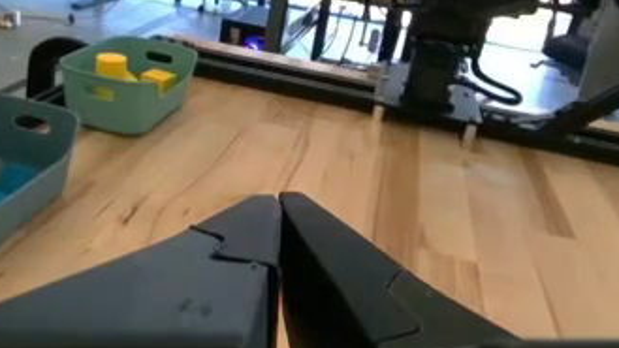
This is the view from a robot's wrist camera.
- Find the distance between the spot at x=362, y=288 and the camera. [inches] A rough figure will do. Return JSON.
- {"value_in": 3}
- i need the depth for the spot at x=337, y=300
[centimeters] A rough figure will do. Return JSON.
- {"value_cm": 7}
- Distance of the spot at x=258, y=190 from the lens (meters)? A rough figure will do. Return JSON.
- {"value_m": 0.52}
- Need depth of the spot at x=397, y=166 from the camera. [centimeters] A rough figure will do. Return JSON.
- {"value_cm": 63}
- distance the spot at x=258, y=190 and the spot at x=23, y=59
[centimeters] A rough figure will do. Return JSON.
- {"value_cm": 314}
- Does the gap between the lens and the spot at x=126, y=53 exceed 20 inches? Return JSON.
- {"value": true}
